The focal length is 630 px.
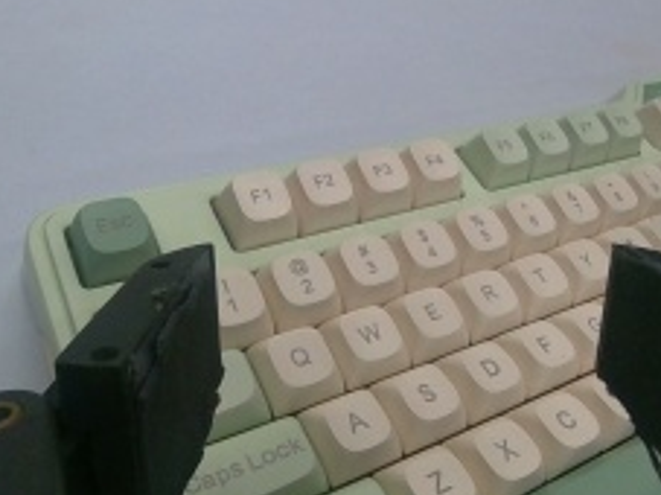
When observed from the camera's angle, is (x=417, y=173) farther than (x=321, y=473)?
Yes

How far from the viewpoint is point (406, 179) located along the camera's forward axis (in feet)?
0.599

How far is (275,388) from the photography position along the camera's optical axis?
0.137 m

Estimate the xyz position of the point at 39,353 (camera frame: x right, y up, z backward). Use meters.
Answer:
(-0.076, -0.028, -0.166)

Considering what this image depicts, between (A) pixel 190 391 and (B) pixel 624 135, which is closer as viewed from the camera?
(A) pixel 190 391

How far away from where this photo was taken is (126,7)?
0.959 feet

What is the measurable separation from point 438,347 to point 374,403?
0.025 m

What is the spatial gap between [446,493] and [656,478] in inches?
2.11

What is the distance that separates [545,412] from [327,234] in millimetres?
72

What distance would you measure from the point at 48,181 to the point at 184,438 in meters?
0.156

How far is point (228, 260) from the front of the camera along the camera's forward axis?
0.161 m

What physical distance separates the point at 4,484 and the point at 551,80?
0.319m

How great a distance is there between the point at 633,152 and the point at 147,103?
0.600 feet

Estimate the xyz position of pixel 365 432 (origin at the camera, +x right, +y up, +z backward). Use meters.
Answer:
(0.008, -0.039, -0.132)

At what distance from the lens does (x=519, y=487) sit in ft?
0.436

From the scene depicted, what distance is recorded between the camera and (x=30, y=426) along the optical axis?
66 millimetres

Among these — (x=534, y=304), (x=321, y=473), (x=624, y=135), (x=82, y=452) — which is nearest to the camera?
(x=82, y=452)

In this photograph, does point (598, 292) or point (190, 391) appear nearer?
point (190, 391)

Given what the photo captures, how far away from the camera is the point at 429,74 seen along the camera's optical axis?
30.2 cm

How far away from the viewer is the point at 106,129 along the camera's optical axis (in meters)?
0.233

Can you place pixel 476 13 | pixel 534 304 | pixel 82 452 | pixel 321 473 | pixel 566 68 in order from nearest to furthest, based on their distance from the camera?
pixel 82 452 → pixel 321 473 → pixel 534 304 → pixel 566 68 → pixel 476 13

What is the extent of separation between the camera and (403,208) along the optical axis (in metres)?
0.184

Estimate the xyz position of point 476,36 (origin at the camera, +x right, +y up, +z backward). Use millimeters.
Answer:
(78, 112, -339)
